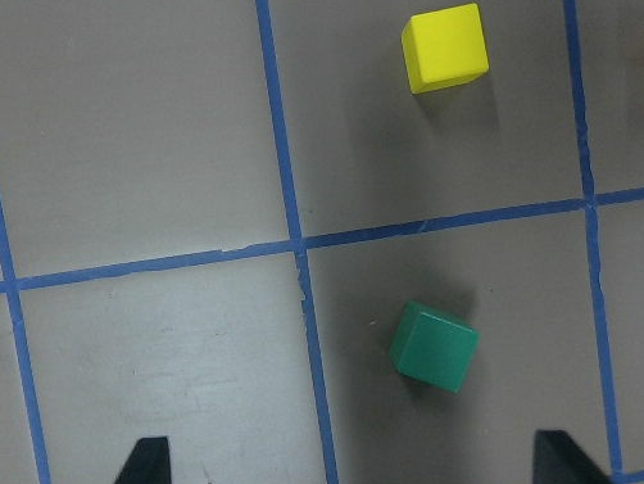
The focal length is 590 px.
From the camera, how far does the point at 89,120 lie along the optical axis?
18.60 inches

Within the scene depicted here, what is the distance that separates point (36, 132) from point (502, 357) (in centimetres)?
42.5

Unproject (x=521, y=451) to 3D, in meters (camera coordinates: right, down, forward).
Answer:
(0.169, 0.177, 0.511)

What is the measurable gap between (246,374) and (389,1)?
0.33 meters

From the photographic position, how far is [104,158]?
47.6 cm

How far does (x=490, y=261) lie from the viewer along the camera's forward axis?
1.625 feet

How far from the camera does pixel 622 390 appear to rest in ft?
1.67

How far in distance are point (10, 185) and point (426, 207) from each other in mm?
340

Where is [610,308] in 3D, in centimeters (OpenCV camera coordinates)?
(24.0, 5.5, 50.3)

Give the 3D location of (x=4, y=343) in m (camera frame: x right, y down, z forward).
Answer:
(-0.264, 0.084, 0.487)

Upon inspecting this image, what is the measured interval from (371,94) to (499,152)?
0.12 meters

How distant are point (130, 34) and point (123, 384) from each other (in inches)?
11.30

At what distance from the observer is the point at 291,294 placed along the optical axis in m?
0.49

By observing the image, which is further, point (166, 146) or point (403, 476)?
point (403, 476)

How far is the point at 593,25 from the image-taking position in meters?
0.48

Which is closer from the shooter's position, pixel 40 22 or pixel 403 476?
pixel 40 22

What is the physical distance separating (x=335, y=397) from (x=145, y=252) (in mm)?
199

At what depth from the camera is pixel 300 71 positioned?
47.5 centimetres

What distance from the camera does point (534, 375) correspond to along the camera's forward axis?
50.6 cm

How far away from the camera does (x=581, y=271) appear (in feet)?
1.64
